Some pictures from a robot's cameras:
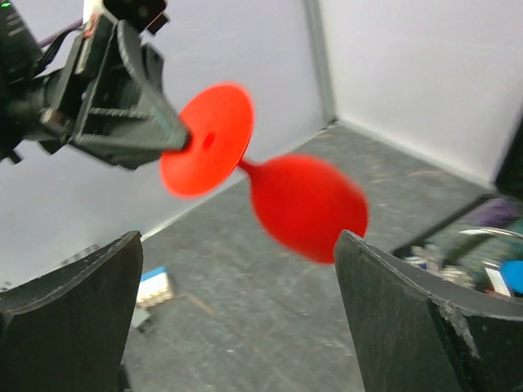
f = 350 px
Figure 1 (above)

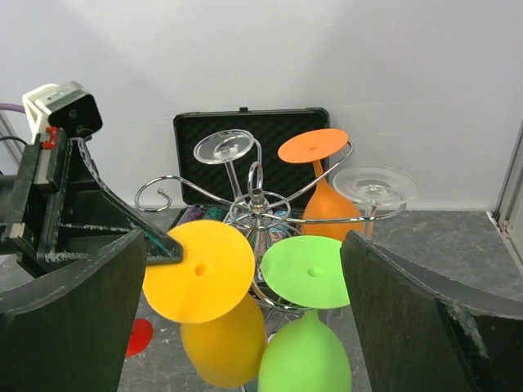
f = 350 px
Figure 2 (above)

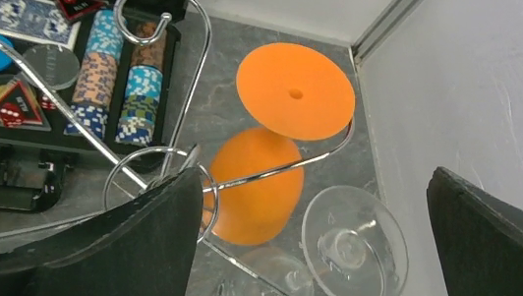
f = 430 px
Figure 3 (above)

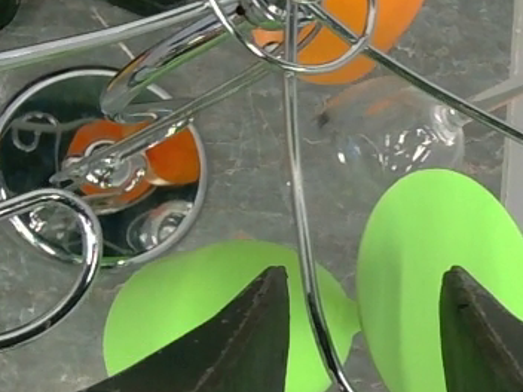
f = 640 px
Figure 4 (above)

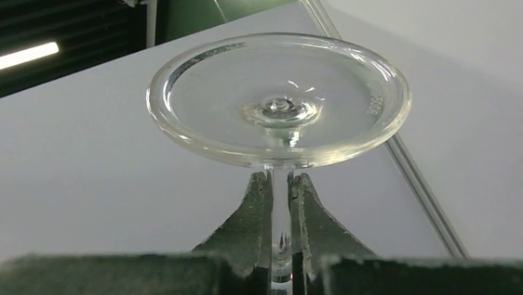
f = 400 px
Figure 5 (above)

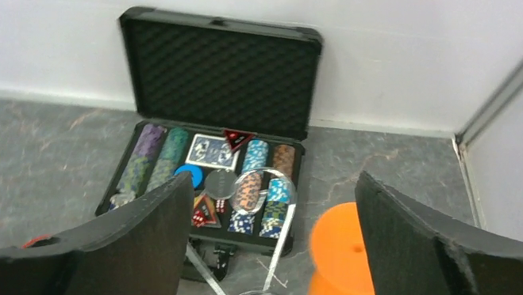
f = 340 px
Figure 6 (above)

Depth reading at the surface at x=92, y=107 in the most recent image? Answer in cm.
Approx. 76.7 centimeters.
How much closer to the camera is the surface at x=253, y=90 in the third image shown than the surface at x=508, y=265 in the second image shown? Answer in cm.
37.9 centimeters.
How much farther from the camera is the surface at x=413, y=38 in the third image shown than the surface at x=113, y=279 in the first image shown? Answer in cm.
57.9 centimeters.
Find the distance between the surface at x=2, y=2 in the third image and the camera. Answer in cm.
Approx. 52.4 centimeters.
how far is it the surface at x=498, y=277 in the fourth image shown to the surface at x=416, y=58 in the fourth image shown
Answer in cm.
Approx. 45.0 centimeters.
